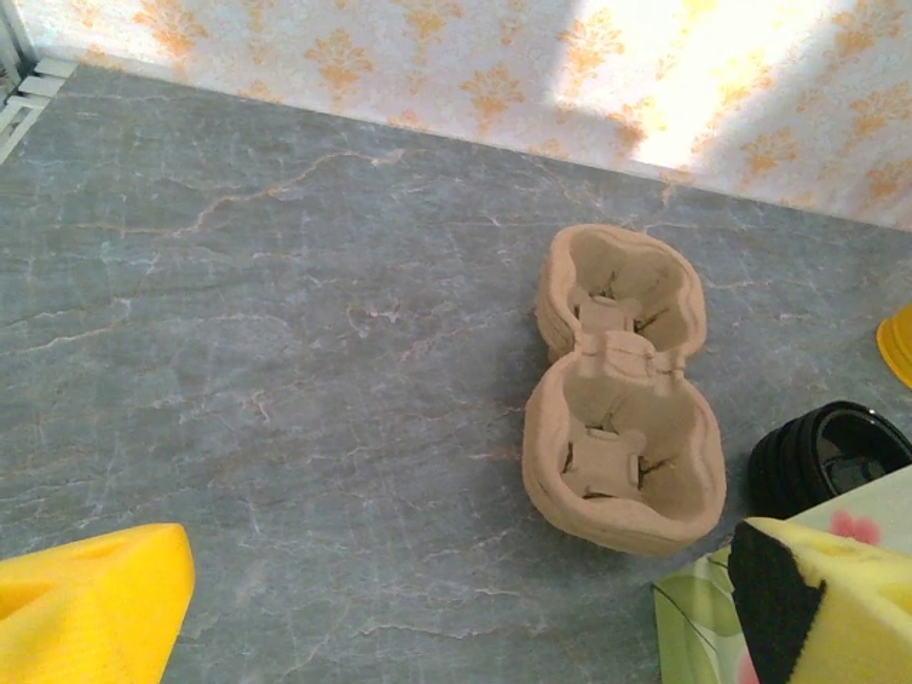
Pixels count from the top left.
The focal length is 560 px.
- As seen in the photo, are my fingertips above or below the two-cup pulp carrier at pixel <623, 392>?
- below
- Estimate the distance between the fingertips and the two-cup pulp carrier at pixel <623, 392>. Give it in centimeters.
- 25.8cm
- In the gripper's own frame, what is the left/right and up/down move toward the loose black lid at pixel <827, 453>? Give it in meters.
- right: 0.234m; down: 0.143m
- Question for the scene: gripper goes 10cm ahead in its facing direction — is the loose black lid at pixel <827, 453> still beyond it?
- yes
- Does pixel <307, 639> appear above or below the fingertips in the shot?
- below
